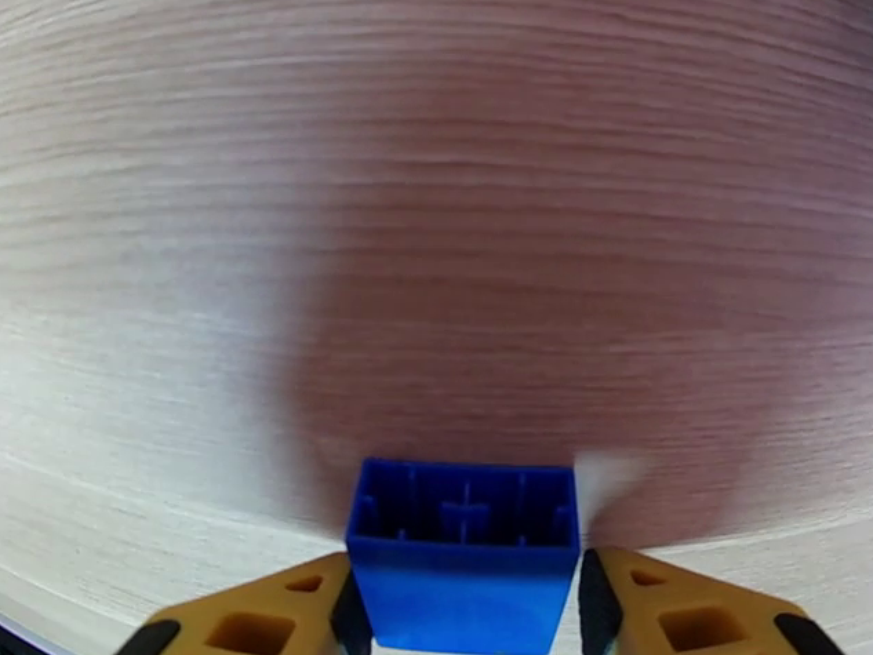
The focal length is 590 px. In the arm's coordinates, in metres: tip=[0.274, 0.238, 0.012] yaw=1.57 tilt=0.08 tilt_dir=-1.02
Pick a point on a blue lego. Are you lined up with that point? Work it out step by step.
Blue lego: at (462, 549)
Spot straight below the gripper: (480, 578)
Offset right in the image: about -0.002 m
Offset up in the image: about 0.023 m
Image right, in the arm's axes = (cos(yaw), sin(yaw)) = (cos(1.57), sin(1.57)) = (0.001, 1.000)
Image up, in the arm's axes = (-sin(yaw), cos(yaw)) = (-1.000, 0.001)
Move = offset right * image right + offset up * image up = -0.002 * (0.001, 1.000) + 0.023 * (-1.000, 0.001) = (-0.023, -0.002) m
Target = tip + move = (0.274, 0.238) + (-0.023, -0.002) = (0.251, 0.236) m
Length of the move = sqrt((-0.023)^2 + (-0.002)^2) = 0.023 m
Lined up (within 0.02 m)? 0.023 >= 0.02, so no
